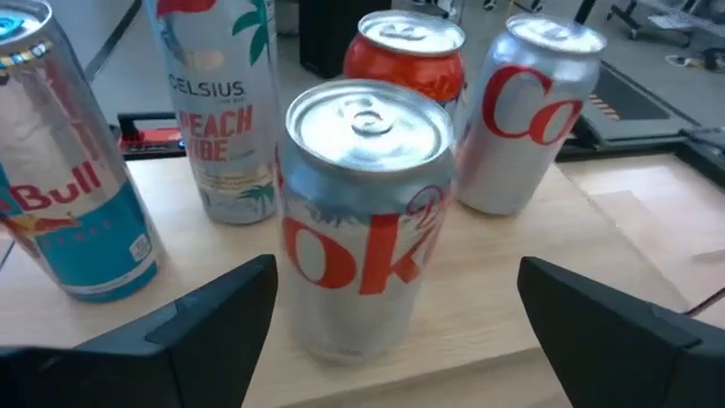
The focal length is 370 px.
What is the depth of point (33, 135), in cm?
12.7
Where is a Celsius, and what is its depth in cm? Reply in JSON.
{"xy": [227, 113], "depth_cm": 18.4}
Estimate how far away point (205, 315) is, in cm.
6.8
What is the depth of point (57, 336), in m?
0.184
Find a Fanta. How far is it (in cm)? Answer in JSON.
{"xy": [403, 57], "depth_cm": 17.4}
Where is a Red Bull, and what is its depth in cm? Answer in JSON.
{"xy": [68, 194], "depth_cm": 14.6}
